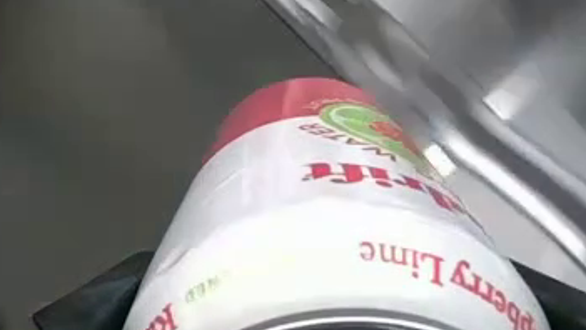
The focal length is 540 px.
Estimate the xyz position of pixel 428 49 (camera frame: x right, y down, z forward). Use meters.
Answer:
(0.085, -0.073, 0.350)

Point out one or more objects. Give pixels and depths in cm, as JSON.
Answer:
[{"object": "raspberry-lime can", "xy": [344, 290], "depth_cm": 6.4}]

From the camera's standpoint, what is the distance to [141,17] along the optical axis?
0.402 m

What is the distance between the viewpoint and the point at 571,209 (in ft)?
1.024

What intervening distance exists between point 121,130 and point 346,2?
0.180m

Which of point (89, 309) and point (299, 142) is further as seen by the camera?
point (299, 142)

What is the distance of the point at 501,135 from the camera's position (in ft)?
1.079

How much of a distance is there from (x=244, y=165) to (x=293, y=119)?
1.9 centimetres

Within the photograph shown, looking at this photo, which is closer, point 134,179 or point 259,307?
point 259,307

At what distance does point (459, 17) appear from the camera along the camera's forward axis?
1.150 ft

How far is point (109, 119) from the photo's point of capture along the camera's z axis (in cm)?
38.9

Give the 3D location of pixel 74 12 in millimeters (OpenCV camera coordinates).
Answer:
(-170, -118, 417)

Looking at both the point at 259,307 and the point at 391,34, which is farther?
the point at 391,34

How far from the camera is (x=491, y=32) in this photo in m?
0.344

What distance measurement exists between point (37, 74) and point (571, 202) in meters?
0.380

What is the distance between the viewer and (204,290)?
0.069 metres

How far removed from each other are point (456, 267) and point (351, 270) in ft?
0.045

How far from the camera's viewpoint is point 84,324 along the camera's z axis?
0.234ft
